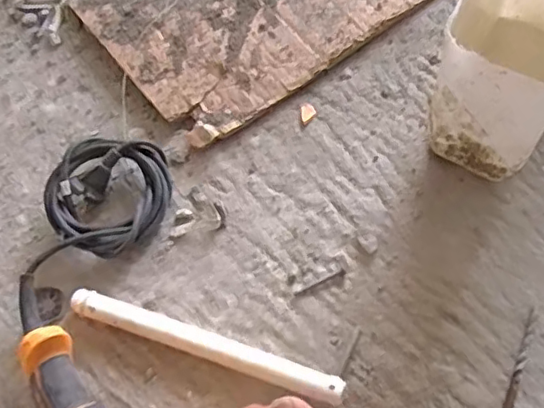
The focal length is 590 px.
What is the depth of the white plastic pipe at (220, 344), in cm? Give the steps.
Endpoints: (70, 298), (343, 396)
Real size ≈ 24.1 cm
Apparent size = √((343 - 70)² + (396 - 298)²) = 290 px
Depth = focal length × real size / apparent size = 590 × 24.1 / 290 = 49.0 cm
